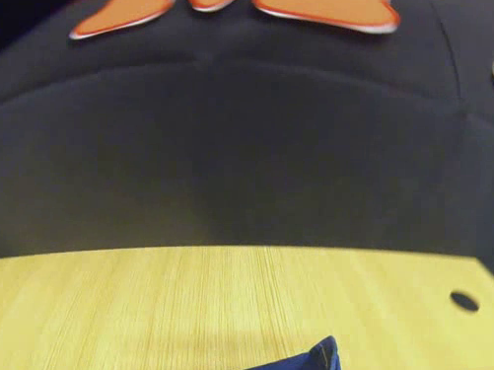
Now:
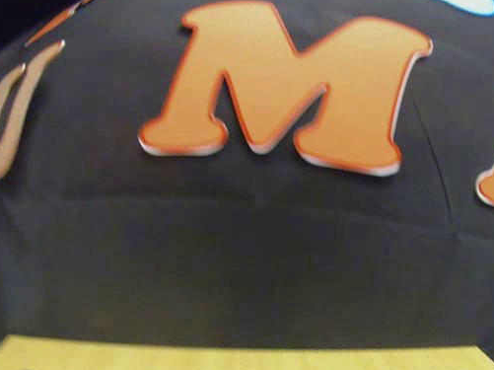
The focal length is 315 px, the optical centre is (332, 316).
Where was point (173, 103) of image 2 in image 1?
out of view
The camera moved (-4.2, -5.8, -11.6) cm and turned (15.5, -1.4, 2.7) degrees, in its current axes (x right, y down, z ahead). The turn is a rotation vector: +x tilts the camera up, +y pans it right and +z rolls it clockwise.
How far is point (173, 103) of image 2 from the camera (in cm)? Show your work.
Match in image 1: out of view, so can't triangulate
Depth by eye ≈ 26.6 cm
